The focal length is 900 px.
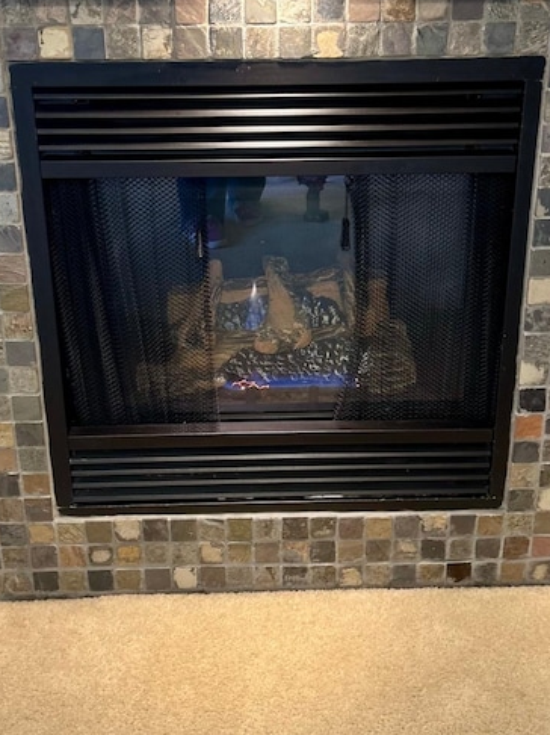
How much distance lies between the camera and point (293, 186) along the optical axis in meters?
1.52

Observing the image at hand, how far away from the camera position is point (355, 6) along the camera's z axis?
4.39 feet

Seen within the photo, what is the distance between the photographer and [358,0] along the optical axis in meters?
1.33

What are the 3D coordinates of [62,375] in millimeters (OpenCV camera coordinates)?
(-377, 13, 1603)

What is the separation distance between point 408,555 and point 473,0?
100 cm

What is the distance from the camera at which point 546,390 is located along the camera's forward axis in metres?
1.61

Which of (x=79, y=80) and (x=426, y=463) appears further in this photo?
(x=426, y=463)

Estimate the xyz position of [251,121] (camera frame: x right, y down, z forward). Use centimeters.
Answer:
(-4, -40, 142)

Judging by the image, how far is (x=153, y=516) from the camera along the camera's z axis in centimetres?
170

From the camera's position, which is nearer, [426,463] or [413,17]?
[413,17]

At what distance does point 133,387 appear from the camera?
1.68 meters

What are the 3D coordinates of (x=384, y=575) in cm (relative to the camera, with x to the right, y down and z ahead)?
(21, 39, 175)

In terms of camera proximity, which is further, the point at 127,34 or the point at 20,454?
the point at 20,454

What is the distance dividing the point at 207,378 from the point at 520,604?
72cm

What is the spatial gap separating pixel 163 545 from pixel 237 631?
207 mm

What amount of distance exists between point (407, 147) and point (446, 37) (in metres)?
0.18

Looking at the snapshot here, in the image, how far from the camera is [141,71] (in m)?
1.37

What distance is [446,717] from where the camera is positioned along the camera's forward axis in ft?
4.89

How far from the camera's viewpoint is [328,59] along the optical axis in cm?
137

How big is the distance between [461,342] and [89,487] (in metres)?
0.73

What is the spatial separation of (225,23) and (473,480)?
925 mm
